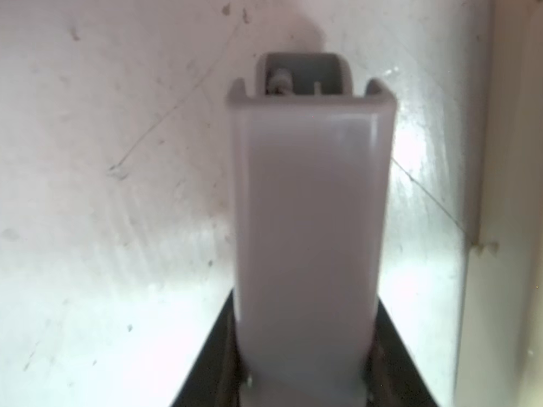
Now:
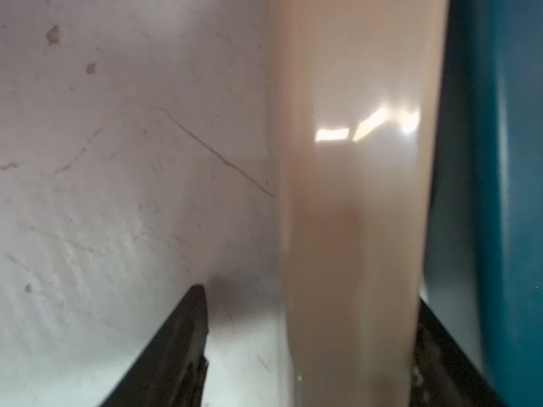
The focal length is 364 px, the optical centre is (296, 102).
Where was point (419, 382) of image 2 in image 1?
on the gripper
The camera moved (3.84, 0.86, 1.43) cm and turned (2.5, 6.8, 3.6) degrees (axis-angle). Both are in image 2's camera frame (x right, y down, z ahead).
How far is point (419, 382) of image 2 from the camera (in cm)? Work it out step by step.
In image 1: it moves with the camera, so can't triangulate
Estimated depth ~ 7.8 cm
